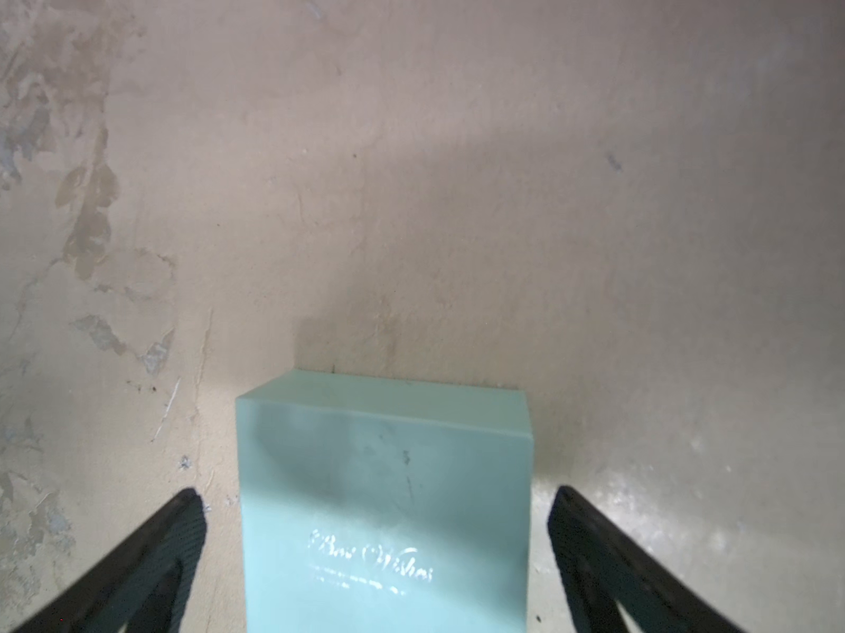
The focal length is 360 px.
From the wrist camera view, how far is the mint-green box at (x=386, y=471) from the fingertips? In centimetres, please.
1.2

